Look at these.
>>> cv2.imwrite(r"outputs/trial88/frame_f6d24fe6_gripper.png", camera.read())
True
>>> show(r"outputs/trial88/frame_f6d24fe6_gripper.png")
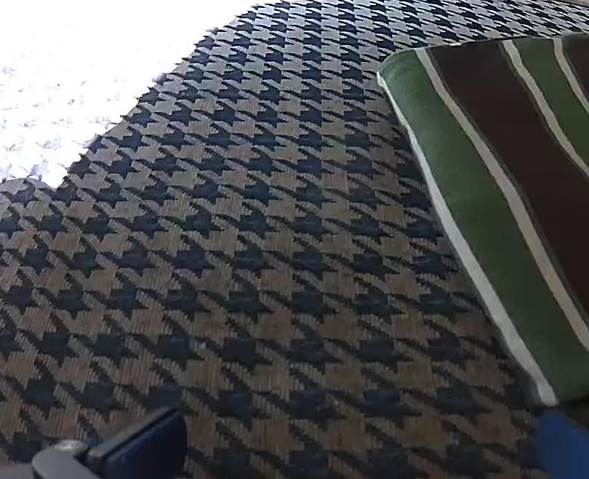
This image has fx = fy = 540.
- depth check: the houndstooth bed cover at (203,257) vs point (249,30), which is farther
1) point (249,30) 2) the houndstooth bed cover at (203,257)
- 1
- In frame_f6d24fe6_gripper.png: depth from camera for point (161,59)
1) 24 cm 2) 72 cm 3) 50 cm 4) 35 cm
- 4
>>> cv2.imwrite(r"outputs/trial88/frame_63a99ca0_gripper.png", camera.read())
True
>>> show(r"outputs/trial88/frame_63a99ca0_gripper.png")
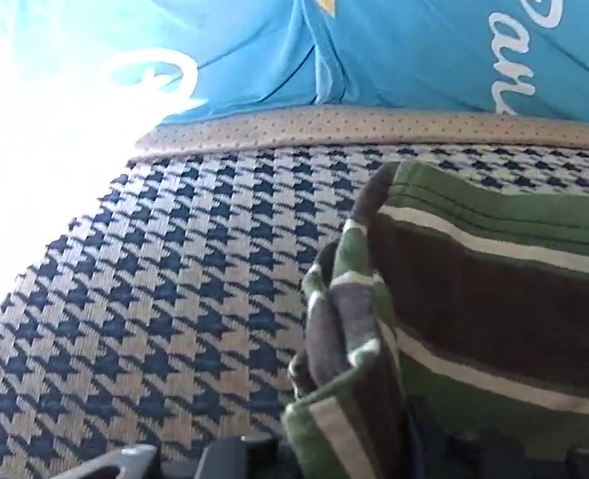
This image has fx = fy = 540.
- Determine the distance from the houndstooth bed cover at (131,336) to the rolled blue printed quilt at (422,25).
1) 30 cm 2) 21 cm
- 1
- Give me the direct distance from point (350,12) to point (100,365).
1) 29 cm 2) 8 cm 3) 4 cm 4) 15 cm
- 1
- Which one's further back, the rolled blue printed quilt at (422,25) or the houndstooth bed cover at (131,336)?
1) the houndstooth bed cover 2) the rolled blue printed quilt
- 2
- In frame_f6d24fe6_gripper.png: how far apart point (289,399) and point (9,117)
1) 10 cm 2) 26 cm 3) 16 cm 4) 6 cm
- 2
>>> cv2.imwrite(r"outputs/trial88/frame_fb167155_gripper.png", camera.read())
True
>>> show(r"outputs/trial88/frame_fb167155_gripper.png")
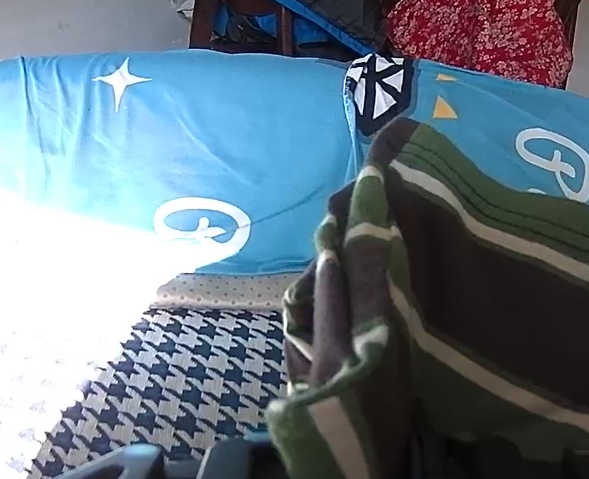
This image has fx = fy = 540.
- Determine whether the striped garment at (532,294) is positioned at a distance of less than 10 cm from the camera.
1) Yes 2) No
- 2
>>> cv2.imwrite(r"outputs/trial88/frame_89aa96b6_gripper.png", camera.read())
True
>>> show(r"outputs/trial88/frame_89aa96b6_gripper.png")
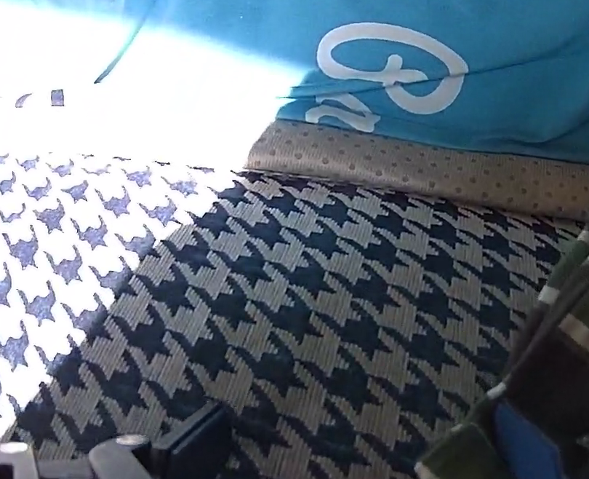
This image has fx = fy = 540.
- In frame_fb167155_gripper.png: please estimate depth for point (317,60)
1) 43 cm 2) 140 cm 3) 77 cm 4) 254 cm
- 1
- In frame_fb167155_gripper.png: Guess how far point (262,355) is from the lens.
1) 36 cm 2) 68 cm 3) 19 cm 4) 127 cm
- 1
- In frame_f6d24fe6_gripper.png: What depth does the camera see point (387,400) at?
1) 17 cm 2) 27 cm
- 1
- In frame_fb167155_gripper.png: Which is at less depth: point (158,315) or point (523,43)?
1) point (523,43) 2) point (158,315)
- 2
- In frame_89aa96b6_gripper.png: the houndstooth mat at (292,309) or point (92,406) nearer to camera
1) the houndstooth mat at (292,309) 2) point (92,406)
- 2
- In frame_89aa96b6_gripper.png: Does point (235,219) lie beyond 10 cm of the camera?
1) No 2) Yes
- 2
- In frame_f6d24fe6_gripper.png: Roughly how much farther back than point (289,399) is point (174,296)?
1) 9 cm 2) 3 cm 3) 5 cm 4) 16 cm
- 2
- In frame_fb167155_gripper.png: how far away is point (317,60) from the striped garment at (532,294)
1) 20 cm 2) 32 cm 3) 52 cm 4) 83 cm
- 2
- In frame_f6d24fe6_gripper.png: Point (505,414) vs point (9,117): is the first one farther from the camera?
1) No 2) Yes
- 1
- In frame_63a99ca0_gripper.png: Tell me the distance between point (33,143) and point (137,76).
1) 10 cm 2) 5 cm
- 1
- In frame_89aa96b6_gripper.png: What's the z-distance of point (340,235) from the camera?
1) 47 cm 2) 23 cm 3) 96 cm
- 2
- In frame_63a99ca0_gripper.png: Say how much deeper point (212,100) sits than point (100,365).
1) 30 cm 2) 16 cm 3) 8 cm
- 2
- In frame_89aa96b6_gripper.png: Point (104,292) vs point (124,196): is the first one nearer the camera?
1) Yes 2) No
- 1
